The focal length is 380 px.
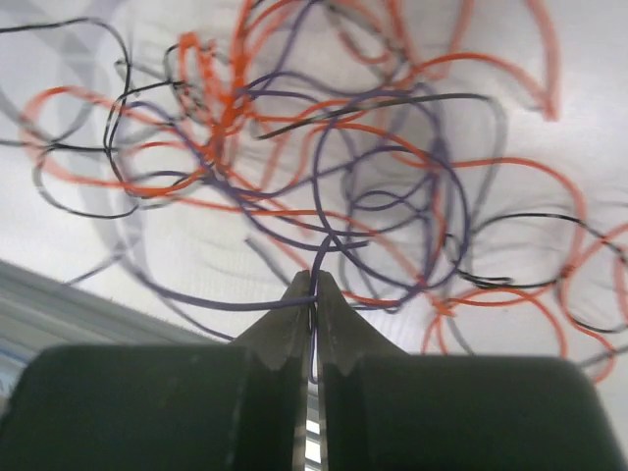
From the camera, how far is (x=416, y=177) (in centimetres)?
18.6

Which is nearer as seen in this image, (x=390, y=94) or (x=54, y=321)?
(x=390, y=94)

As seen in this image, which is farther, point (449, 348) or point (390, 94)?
point (449, 348)

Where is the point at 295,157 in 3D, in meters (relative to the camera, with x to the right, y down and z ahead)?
(-0.011, -0.040, 0.196)

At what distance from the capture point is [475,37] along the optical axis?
0.16 meters

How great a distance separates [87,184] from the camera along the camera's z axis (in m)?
0.23

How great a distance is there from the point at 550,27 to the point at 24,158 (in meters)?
0.29

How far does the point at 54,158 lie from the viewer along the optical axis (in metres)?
0.23

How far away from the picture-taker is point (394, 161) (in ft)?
0.61

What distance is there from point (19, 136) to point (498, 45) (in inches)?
10.70

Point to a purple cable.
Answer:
[319,262]

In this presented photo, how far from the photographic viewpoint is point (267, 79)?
0.19 m

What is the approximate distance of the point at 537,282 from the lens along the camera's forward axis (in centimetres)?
19.0

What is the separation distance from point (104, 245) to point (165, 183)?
0.233 feet

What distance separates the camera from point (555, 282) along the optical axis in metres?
0.19

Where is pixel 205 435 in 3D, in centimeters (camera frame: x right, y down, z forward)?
(-0.9, 1.6, 3.0)

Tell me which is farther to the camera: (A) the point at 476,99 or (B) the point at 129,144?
(B) the point at 129,144

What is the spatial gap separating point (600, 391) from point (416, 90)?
18.7 cm
